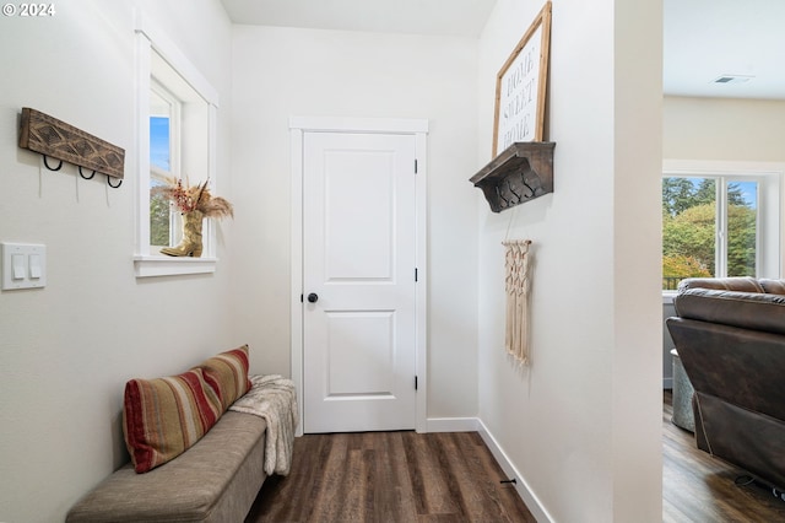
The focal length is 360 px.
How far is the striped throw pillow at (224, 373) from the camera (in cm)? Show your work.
Endpoints: (203, 376), (249, 348)
Actual size ≈ 27.1 cm
Size in pixels = √((249 − 203)² + (376 − 348)²) = 54 px
Depth = focal length × actual size / size in pixels = 360 × 27.1 / 54 = 180.7 cm
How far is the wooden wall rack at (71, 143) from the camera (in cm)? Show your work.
Endpoints: (18, 128), (124, 175)
Actual size ≈ 35.1 cm
Size in pixels = √((124 − 18)² + (175 − 128)²) = 116 px
Depth = focal length × actual size / size in pixels = 360 × 35.1 / 116 = 108.9 cm
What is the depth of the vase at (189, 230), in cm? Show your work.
Endpoints: (194, 210), (194, 257)
Actual size ≈ 24.0 cm
Size in pixels = 257 − 210 = 47 px
Depth = focal length × actual size / size in pixels = 360 × 24.0 / 47 = 183.8 cm
